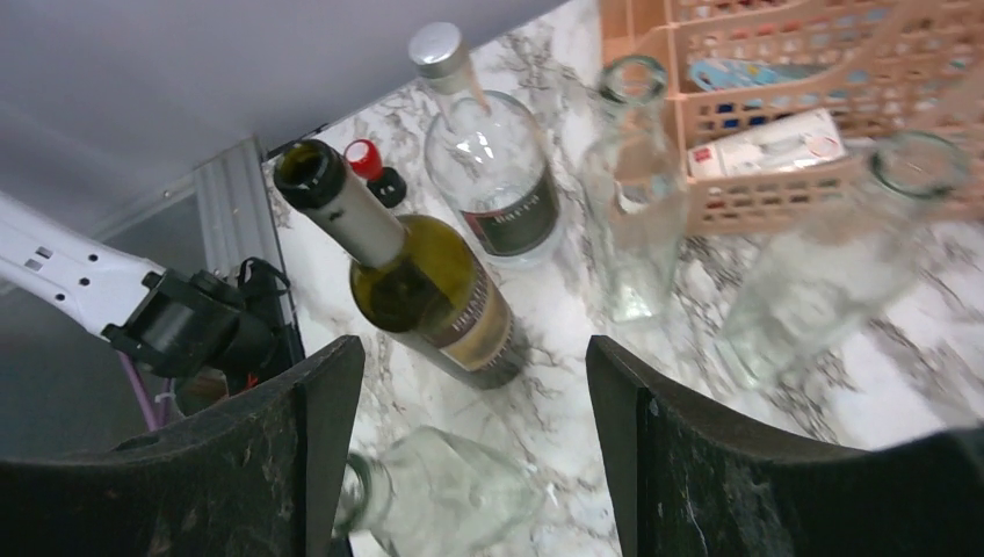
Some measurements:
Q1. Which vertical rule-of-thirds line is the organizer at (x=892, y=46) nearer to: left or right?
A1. right

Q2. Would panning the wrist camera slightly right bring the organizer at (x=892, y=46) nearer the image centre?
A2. yes

